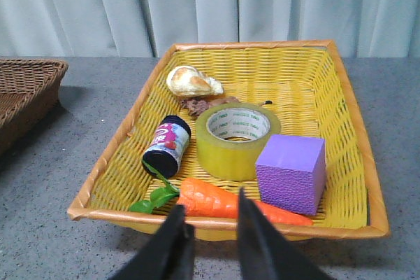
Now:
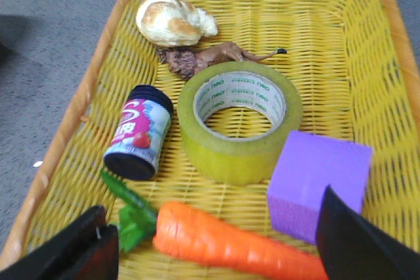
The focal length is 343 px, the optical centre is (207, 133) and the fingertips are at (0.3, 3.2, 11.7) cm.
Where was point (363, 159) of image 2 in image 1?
[318, 144]
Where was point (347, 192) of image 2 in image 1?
[308, 159]
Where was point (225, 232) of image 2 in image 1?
[227, 194]
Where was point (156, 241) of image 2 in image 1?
[180, 199]
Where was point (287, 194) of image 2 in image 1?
[268, 163]
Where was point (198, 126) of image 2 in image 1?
[209, 135]
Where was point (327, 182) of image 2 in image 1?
[294, 156]
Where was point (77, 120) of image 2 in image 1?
[125, 133]
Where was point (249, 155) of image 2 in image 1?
[244, 150]
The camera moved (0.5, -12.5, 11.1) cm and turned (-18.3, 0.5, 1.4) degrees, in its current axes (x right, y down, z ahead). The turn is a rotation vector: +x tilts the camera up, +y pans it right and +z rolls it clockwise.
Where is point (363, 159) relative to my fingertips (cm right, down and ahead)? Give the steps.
In image 1: (318, 144)
Lens distortion: small
Without the rotation = (318, 144) rotated by (18.3, -0.5, -1.4) degrees = (318, 29)
Parallax in y = 29 - 159 = -130 px
Pixels from centre = 29 - 133 = -104 px
Depth = (focal length * move down - pixels from centre * move ahead) / parallax = (343 * (-12.5) - (-104) * 11.1) / (-130) = (-4287.5 - (-1154.4)) / (-130) = -3133.1 / (-130) = 24.1 cm
Right of the camera = (x - centre x) * depth / focal length = (363 - 207) * 24.1 / 343 = 11.0 cm
Down from the camera = (y - centre y) * depth / focal length = (159 - 133) * 24.1 / 343 = 1.8 cm
From the fingertips = (right, down, depth) - fingertips = (11.0, 1.8, 24.1) - (0.3, 3.2, 11.7) = (10.7, -1.4, 12.4) cm
Between the fingers? no
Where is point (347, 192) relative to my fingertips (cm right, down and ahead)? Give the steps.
In image 1: (308, 159)
Lens distortion: small
Without the rotation = (308, 159) rotated by (18.3, -0.5, -1.4) degrees = (307, 45)
Parallax in y = 45 - 192 = -147 px
Pixels from centre = 45 - 133 = -88 px
Depth = (focal length * move down - pixels from centre * move ahead) / parallax = (343 * (-12.5) - (-88) * 11.1) / (-147) = (-4287.5 - (-976.8)) / (-147) = -3310.7 / (-147) = 22.5 cm
Right of the camera = (x - centre x) * depth / focal length = (347 - 207) * 22.5 / 343 = 9.2 cm
Down from the camera = (y - centre y) * depth / focal length = (192 - 133) * 22.5 / 343 = 3.9 cm
From the fingertips = (right, down, depth) - fingertips = (9.2, 3.9, 22.5) - (0.3, 3.2, 11.7) = (8.9, 0.7, 10.8) cm
Between the fingers? no
